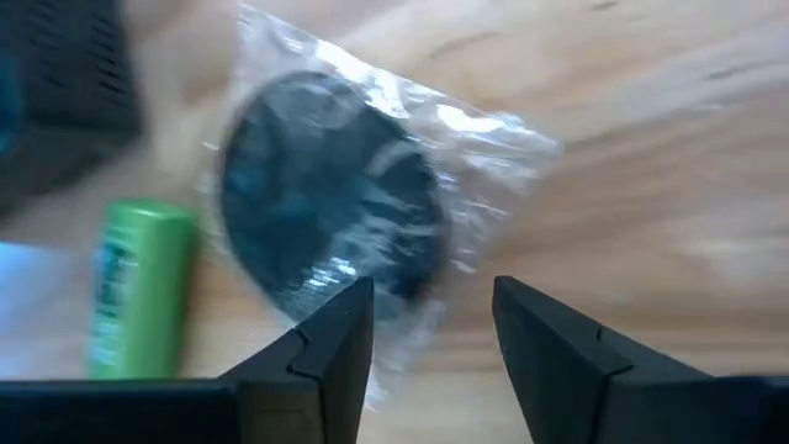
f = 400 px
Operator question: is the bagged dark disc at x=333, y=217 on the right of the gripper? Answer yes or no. no
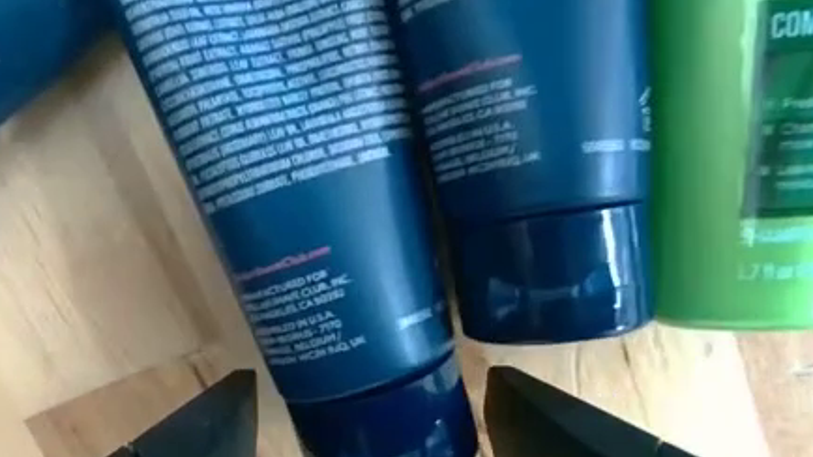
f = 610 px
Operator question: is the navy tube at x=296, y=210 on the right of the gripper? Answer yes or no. no
